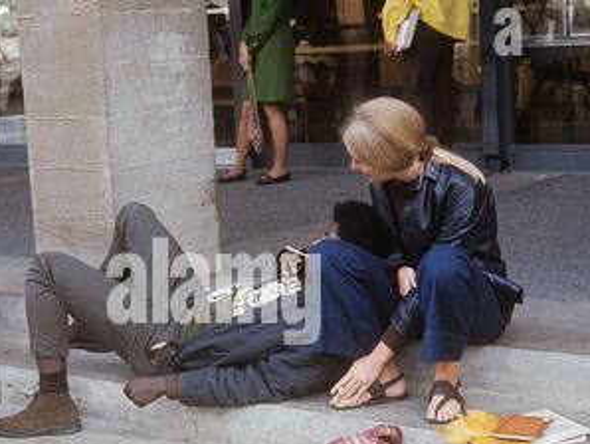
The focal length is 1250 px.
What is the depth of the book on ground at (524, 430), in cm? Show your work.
Edge pixels: (497, 425), (545, 430)
Physical size ≈ 15.3 cm
Apparent size = sqrt((545 - 497)^2 + (430 - 425)^2) = 48 px
Distance = focal length * physical size / apparent size = 1250 * 15.3 / 48 = 398.4 cm
